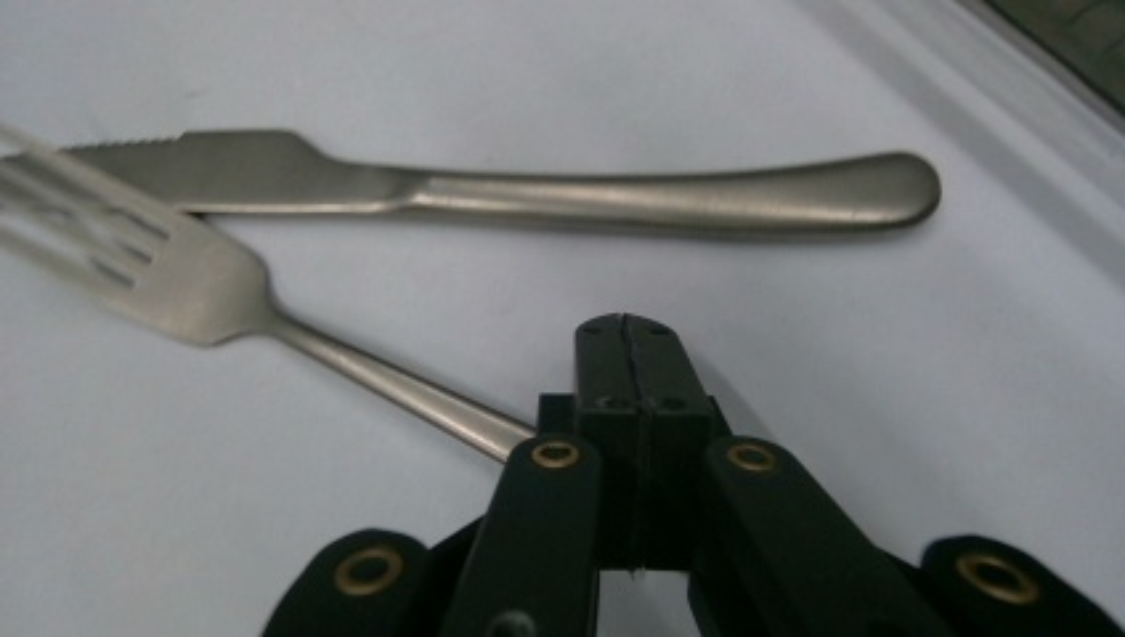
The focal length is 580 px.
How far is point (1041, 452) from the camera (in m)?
0.107
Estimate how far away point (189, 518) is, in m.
0.107
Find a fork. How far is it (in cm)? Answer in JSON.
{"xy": [163, 266], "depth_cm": 12.0}
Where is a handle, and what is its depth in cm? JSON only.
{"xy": [868, 192], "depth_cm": 11.8}
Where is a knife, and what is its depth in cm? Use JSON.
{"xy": [216, 171], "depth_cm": 12.5}
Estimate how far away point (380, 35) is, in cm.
13.8
